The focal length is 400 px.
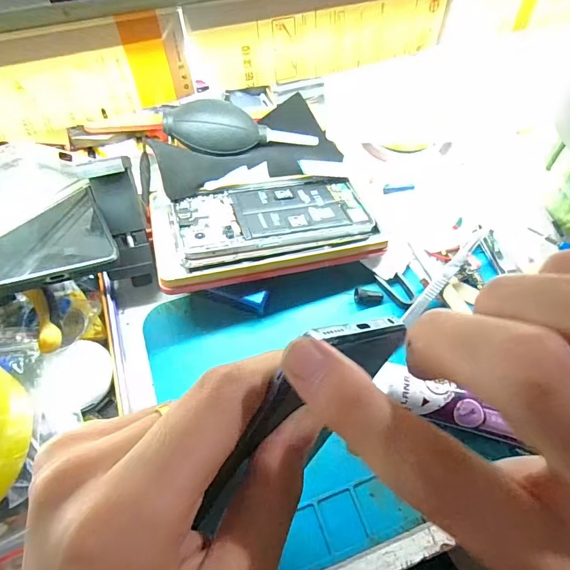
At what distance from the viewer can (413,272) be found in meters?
0.33

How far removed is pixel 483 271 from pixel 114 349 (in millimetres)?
296

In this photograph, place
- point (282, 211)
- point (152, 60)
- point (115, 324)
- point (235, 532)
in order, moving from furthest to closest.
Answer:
point (282, 211)
point (115, 324)
point (152, 60)
point (235, 532)

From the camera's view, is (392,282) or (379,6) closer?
(379,6)

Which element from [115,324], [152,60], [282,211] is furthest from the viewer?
[282,211]

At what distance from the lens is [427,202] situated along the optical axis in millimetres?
360

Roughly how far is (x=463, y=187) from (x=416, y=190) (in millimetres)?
39

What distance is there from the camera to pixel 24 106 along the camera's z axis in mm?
197

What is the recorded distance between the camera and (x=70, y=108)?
0.20 metres

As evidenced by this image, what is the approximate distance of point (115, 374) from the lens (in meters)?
0.28

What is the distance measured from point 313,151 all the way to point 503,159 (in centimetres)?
16.4

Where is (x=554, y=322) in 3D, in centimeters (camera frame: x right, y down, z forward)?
(6.3, 0.9, 9.5)

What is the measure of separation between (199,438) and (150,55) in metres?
0.19

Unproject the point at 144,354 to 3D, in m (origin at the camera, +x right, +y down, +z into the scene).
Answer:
(-0.104, 0.051, 0.298)

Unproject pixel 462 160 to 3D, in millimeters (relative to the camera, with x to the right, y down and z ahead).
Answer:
(158, -111, 357)

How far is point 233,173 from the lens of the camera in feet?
1.12

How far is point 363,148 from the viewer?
0.38m

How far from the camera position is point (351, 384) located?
10.9 cm

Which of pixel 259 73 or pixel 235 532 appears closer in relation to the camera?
pixel 235 532

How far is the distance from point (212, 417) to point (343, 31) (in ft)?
0.71

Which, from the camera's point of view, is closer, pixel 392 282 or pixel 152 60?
pixel 152 60

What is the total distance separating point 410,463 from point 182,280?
222 millimetres

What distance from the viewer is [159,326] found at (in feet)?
1.01
